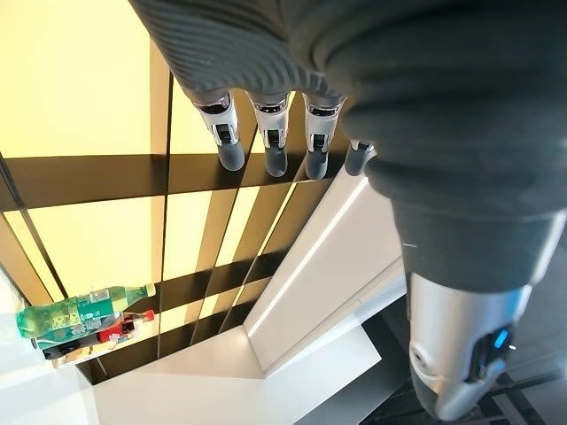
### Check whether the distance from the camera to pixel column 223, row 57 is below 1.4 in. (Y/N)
N.

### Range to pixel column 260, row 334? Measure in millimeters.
1261 mm.

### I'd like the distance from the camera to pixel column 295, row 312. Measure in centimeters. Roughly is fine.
102 cm.

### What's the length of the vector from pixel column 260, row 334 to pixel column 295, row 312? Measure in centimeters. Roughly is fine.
34 cm.

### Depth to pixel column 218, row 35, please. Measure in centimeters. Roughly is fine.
7 cm.

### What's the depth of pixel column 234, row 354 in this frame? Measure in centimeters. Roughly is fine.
129 cm.

